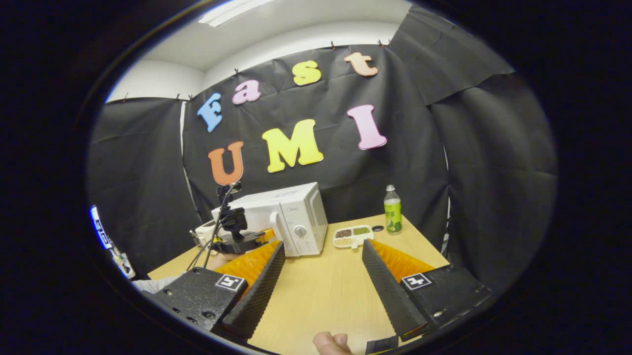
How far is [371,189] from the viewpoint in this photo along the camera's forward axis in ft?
2.684

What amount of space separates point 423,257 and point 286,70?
4.384 ft

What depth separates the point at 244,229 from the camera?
0.393 metres

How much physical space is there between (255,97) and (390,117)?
888 mm

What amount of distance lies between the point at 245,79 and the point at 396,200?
4.331 ft

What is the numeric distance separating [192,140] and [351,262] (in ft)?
4.445

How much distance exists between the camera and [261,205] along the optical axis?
1.612 ft

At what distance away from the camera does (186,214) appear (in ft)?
2.795

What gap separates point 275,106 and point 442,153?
105.6 centimetres

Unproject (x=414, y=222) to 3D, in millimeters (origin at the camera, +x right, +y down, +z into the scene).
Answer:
(564, 278, 784)

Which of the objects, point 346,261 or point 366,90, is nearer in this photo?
point 346,261

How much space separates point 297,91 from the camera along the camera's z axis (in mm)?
841

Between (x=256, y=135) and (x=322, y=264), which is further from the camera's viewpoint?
(x=256, y=135)

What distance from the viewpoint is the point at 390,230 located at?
519mm

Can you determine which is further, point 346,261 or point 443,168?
point 443,168

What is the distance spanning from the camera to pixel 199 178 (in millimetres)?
918

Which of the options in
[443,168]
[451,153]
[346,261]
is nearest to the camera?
[346,261]

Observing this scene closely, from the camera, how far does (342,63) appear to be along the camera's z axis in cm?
76.5

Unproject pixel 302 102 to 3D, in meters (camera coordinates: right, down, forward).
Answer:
(-0.098, -0.535, 0.847)

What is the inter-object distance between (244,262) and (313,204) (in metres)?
0.456

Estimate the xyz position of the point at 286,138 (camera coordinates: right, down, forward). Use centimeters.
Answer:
(-19.1, -28.3, 88.7)

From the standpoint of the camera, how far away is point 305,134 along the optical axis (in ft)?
2.834

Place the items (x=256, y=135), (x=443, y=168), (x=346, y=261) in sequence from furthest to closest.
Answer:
(x=256, y=135), (x=443, y=168), (x=346, y=261)
